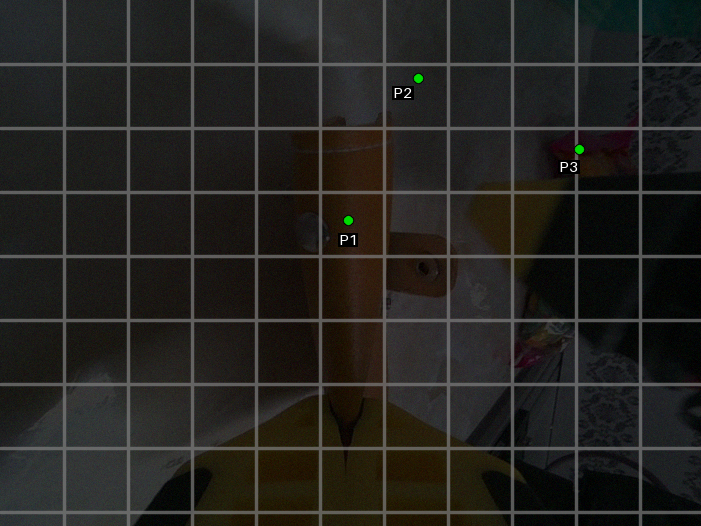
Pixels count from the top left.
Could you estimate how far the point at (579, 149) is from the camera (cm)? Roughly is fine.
35 centimeters

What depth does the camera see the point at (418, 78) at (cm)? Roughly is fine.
19 centimeters

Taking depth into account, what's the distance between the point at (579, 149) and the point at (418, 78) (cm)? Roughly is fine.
23 centimeters

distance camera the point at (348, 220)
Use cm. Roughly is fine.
7 centimeters

